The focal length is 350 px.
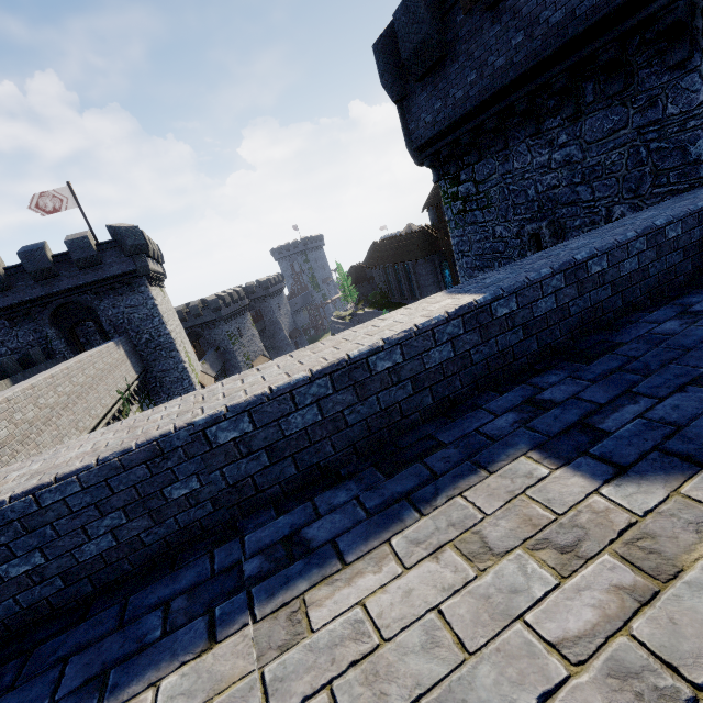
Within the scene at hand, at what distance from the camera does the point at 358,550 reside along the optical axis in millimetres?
2404

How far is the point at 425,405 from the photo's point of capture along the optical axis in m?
3.63

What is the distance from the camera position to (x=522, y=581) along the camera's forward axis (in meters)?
1.88

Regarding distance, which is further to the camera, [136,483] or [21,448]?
[21,448]

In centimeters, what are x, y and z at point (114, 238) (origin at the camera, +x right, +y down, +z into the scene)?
(-1553, -739, 2306)

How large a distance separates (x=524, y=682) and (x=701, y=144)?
8.87 m

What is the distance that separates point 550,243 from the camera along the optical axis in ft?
30.7

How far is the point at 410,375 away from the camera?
138 inches

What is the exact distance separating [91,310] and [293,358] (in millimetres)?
27317

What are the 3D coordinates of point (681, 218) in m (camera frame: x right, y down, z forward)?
(4.43, -1.79, 4.72)

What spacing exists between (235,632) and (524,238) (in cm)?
1114

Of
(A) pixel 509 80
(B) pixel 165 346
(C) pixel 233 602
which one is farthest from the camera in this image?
(B) pixel 165 346

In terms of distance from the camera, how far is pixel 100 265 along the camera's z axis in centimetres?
2297

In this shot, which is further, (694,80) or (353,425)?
(694,80)

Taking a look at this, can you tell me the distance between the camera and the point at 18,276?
70.6 feet

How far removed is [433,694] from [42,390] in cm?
1456

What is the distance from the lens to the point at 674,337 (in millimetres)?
3709

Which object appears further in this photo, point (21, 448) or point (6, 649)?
point (21, 448)

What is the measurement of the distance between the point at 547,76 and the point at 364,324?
7852 millimetres

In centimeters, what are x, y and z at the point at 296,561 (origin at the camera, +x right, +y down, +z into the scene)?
(-39, 148, 246)

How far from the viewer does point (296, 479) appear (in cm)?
322

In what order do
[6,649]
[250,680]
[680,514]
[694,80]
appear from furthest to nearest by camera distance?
[694,80], [6,649], [680,514], [250,680]

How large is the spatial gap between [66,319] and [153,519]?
28.0 m
